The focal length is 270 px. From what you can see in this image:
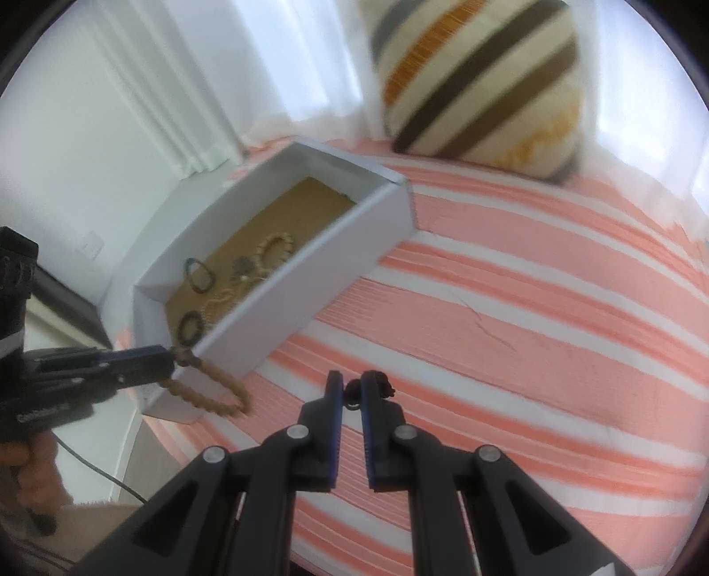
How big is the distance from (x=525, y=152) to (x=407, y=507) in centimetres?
54.9

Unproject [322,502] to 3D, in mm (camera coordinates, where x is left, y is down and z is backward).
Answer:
(30, 231, -255)

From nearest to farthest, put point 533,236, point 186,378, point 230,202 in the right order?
point 186,378, point 533,236, point 230,202

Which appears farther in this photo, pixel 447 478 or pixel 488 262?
pixel 488 262

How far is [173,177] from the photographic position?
90.9 centimetres

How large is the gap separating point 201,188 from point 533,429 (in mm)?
1057

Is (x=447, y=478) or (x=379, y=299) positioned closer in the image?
(x=447, y=478)

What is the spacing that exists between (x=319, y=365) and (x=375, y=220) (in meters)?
0.199

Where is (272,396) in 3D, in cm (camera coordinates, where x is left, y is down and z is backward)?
(10.2, 12.4, -34.2)

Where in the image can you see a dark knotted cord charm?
(383, 383)

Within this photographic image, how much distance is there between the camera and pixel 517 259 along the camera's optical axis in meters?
0.324

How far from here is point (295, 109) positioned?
54.9cm

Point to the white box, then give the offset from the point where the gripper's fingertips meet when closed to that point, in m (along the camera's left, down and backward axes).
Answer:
(310, 262), offset (0.045, -0.087, -0.185)

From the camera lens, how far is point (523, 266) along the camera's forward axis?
12.49 inches

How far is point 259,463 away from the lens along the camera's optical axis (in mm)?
65

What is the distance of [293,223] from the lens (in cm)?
49.0

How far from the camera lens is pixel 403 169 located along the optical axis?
481mm

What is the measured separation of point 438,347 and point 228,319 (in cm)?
24.9

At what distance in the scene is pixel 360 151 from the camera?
0.554 m
